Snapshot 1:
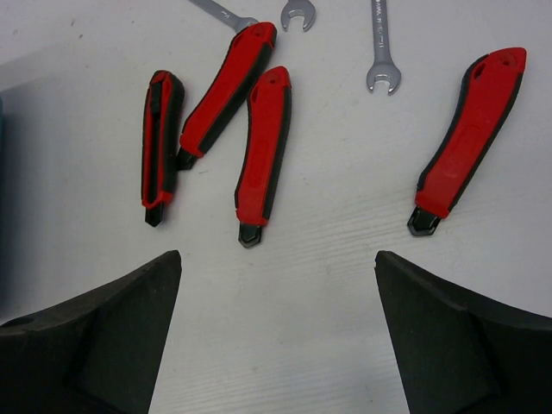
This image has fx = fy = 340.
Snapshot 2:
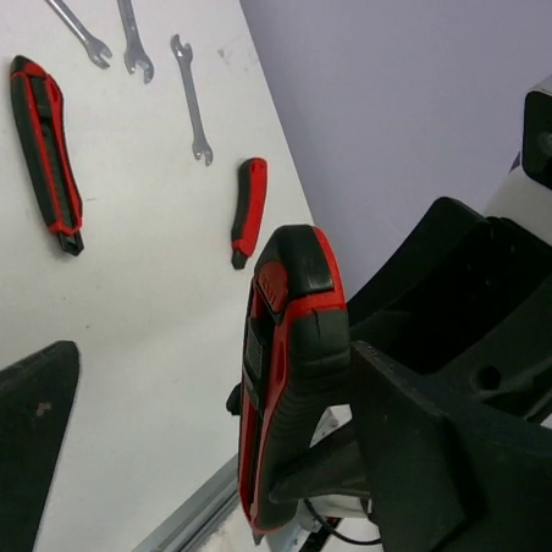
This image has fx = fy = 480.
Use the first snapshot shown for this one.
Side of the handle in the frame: right.
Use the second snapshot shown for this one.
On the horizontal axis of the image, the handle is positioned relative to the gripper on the left.
